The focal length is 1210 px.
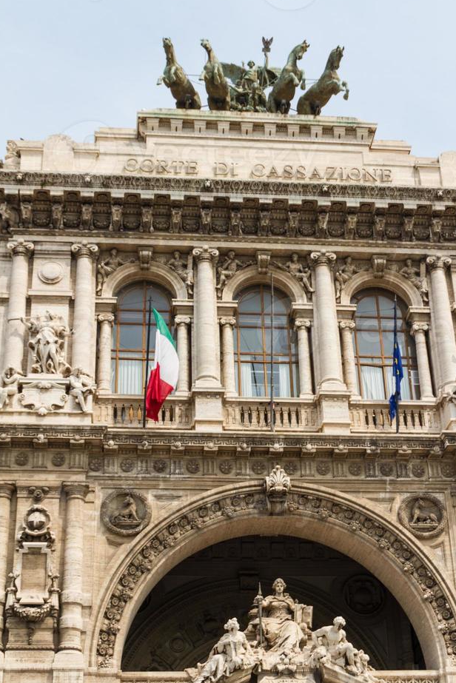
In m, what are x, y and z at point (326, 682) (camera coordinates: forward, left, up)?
(22.80, -1.86, -6.42)

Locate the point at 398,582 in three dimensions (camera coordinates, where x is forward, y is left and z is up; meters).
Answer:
(25.07, -3.53, -4.99)

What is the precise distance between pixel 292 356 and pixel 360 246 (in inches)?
124

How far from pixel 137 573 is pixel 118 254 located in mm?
7794

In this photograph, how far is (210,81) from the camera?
101 ft

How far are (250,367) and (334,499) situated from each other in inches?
155

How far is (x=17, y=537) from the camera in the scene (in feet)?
78.3

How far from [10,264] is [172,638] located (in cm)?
932

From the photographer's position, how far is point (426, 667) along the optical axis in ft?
82.7

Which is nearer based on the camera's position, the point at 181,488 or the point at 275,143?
the point at 181,488

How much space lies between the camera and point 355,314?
93.1 feet

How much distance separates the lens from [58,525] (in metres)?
24.1

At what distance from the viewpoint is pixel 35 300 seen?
27046mm

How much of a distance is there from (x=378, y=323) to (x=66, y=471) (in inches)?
330

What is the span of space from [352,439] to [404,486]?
59.1 inches

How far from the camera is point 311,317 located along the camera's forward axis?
2780 centimetres

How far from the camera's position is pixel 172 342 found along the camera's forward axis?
2611 centimetres

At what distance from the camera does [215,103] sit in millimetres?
31130

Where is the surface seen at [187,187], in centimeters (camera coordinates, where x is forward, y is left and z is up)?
(2799, 93, 356)

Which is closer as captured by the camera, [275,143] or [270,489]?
[270,489]

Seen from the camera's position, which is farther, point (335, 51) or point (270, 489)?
point (335, 51)
